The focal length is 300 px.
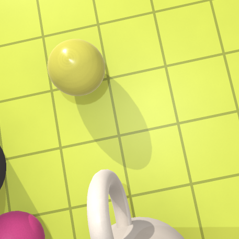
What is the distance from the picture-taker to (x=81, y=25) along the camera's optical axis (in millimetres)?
244

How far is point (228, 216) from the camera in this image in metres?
0.206

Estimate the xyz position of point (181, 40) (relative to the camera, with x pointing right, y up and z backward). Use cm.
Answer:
(4.8, 6.1, -22.9)

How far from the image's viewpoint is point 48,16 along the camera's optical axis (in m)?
0.250

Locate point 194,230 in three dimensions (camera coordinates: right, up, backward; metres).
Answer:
(0.053, -0.078, -0.209)

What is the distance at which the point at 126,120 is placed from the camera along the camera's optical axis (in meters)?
0.228

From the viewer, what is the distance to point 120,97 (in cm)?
23.1

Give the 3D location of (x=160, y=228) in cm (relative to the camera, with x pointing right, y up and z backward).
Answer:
(2.6, -6.9, -18.9)

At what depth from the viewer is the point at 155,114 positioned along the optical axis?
0.737 ft

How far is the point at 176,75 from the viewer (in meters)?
0.226

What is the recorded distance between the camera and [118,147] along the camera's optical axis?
22.6cm

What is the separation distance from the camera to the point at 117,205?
19.1 centimetres
